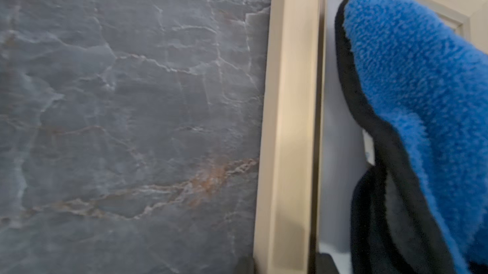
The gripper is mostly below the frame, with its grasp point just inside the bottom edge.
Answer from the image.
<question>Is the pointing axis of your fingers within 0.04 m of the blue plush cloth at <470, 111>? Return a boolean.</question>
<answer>false</answer>
